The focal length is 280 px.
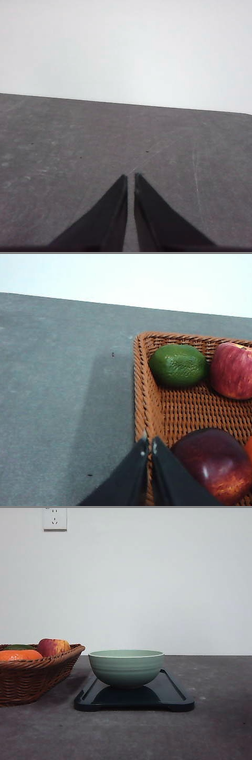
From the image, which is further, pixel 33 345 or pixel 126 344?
pixel 126 344

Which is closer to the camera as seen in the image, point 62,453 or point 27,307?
point 62,453

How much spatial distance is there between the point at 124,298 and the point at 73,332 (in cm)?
22.8

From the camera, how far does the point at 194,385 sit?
0.36 metres

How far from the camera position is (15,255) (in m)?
0.66

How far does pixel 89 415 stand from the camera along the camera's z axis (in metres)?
0.33

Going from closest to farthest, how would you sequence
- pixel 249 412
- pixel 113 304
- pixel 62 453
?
pixel 62 453 → pixel 249 412 → pixel 113 304

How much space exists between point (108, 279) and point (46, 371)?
0.37 meters

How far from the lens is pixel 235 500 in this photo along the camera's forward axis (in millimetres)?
193

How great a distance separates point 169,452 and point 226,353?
0.26m

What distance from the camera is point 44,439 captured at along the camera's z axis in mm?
294

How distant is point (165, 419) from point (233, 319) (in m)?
0.49

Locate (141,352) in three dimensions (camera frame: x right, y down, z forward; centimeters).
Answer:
(2.0, -3.3, 33.9)

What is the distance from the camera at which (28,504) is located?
0.759ft

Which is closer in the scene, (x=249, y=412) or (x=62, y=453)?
(x=62, y=453)

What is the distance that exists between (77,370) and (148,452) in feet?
1.04

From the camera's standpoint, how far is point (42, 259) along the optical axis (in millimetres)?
664

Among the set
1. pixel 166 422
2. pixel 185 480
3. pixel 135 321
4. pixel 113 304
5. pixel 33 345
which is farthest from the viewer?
pixel 113 304

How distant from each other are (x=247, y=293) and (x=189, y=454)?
0.62m

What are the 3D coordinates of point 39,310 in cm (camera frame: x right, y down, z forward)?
(-18.8, -15.2, 62.6)

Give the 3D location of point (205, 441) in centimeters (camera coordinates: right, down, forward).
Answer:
(6.1, 4.7, 20.7)

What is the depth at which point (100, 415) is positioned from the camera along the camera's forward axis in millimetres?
332

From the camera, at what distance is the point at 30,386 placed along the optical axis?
1.225 feet
